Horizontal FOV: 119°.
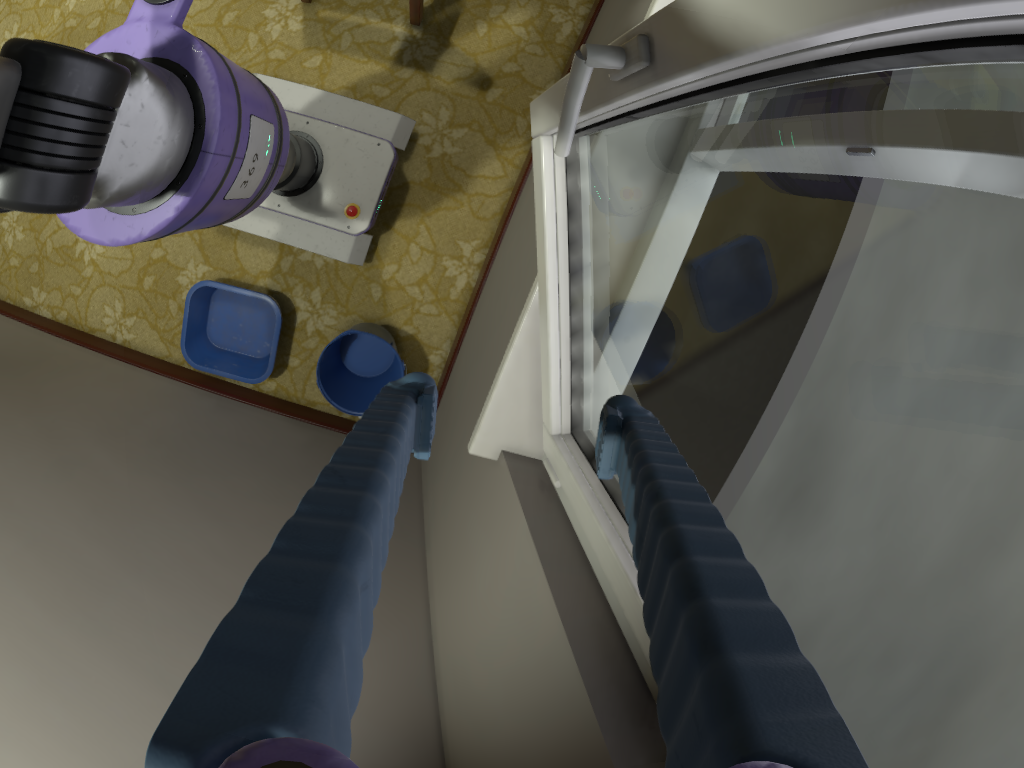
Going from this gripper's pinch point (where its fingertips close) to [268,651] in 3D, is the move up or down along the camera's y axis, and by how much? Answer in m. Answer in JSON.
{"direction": "down", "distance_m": 0.016}

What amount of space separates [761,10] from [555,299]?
1.912 feet

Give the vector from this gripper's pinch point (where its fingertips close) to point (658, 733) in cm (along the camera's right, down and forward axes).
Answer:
(15.3, 34.9, 11.9)

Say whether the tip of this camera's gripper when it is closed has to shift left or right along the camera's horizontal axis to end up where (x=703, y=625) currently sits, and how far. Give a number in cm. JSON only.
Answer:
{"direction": "right", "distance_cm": 3.4}

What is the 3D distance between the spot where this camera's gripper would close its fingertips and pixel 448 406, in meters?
1.296

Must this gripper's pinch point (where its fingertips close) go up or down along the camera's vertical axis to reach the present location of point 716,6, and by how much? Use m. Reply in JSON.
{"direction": "up", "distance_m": 0.254}

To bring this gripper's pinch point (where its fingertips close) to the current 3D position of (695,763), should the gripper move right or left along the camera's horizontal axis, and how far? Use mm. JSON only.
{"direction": "right", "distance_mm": 27}

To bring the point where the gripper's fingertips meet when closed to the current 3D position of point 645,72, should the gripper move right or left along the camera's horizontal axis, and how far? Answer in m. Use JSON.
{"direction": "right", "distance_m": 0.103}

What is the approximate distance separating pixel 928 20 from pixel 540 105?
0.603 m

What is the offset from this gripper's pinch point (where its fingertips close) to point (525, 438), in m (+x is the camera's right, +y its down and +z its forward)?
(0.023, 0.082, 0.657)

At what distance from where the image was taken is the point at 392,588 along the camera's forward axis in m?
1.122

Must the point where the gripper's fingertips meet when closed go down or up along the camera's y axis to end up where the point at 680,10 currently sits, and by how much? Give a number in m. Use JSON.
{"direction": "up", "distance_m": 0.280}

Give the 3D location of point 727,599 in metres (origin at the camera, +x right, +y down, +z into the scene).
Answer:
(0.046, 0.046, 0.092)

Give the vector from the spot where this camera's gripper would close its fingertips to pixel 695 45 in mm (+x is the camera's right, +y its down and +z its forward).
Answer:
(117, -246, -47)

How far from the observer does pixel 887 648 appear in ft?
4.474

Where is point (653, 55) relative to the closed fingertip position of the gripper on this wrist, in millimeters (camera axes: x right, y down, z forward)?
(105, -276, 8)

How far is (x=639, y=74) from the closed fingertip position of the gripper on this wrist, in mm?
296

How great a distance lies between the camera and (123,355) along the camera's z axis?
1.460m

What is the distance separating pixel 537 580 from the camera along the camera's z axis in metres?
0.648

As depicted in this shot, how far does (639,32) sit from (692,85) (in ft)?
0.222
